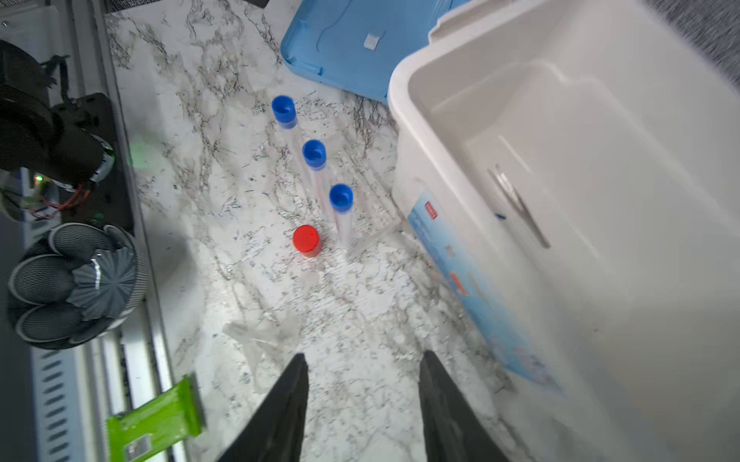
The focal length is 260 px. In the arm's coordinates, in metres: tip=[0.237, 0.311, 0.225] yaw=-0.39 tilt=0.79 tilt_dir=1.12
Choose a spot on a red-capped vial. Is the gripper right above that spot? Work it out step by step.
Red-capped vial: pixel (306, 239)
Going straight down, the gripper lands at: (346, 331)
Error right in the picture ~ -0.045 m
Error up in the picture ~ 0.091 m
Picture right, in the arm's axes = (cos(yaw), sin(yaw)) = (cos(-0.39), sin(-0.39)) = (0.925, -0.380)
Picture up, in the arm's axes = (-sin(yaw), cos(yaw)) = (0.380, 0.925)
Move = error right * picture right + error up * picture up = -0.045 * (0.925, -0.380) + 0.091 * (0.380, 0.925) = (-0.007, 0.101) m
Goal = tip + move = (0.237, 0.311) + (-0.007, 0.101) = (0.230, 0.412) m
Length of the move = sqrt((-0.007)**2 + 0.101**2) = 0.101 m
Lined up (within 0.02 m)? 0.101 >= 0.02, so no
